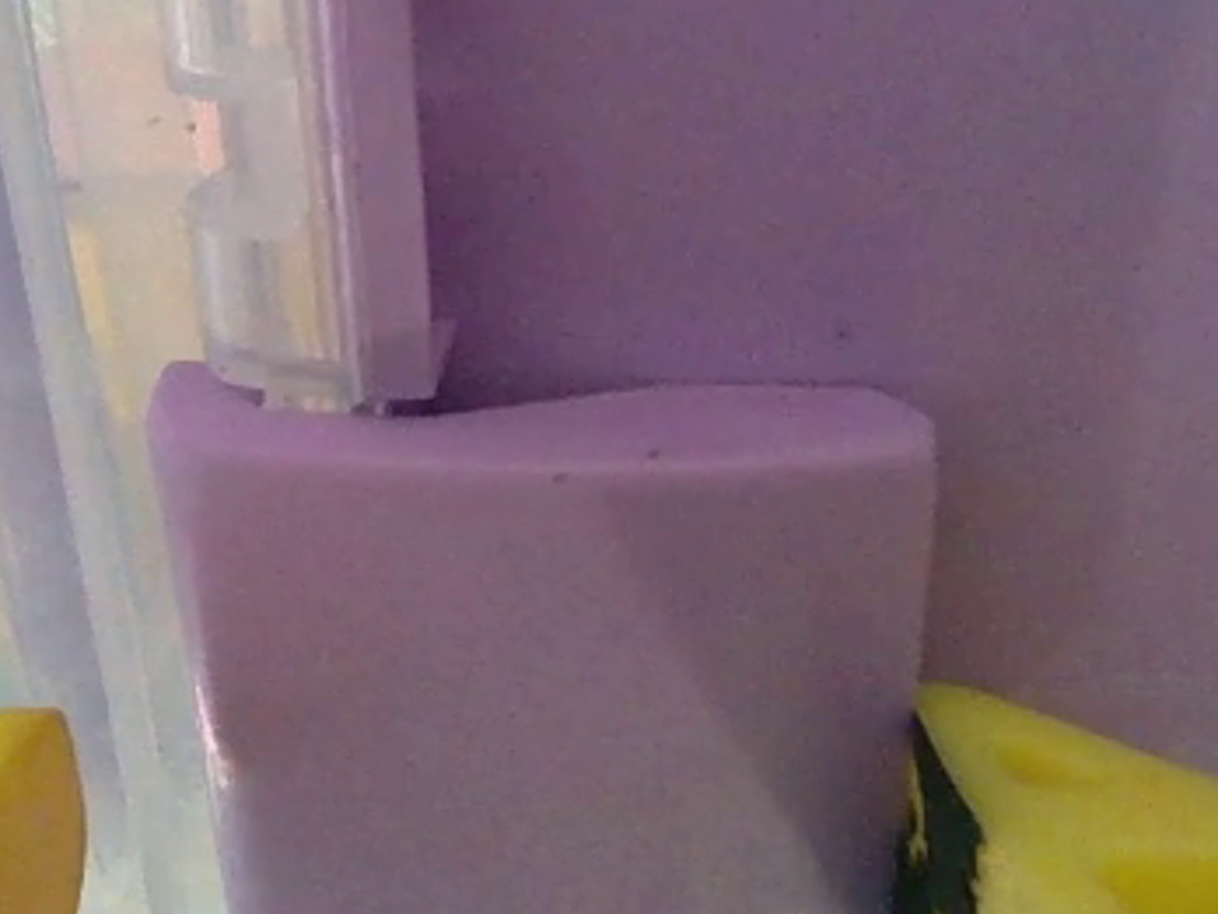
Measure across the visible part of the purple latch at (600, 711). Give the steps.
Real span ≈ 4.3 cm
Edges: (205, 698), (904, 722)
Span in the image = √((904 − 205)² + (722 − 698)²) = 699 px
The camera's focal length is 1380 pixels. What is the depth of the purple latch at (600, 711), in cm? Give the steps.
Distance = focal length × real span ÷ span in the image = 1380 × 4.3 ÷ 699 = 8.5 cm
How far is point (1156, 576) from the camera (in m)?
0.086
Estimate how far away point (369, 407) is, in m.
0.085
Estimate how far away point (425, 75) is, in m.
0.081
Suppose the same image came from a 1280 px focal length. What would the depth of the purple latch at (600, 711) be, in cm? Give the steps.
Distance = focal length × real span ÷ span in the image = 1280 × 4.3 ÷ 699 = 7.9 cm
